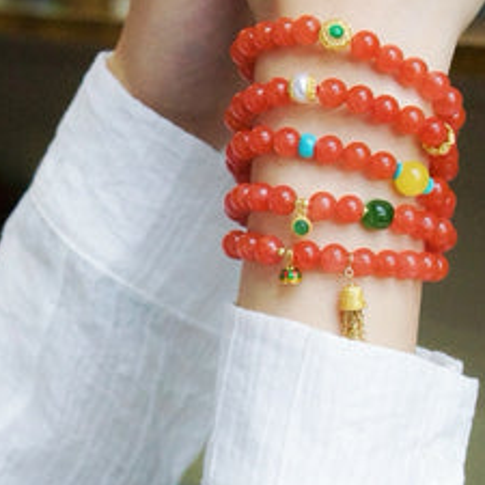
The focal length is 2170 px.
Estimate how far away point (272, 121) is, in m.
0.646
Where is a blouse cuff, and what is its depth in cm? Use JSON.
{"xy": [341, 436], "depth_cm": 61.7}
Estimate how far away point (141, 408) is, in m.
0.791
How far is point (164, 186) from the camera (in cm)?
76.4
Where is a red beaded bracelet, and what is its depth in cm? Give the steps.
Position in the image: (345, 160)
Opposite edges: (231, 139), (447, 182)
Size in the image = sqrt((447 - 231)**2 + (182 - 139)**2) = 220 px
Actual size ~ 6.4 cm
Distance = focal length * actual size / size in the image = 2170 * 6.4 / 220 = 63.1 cm
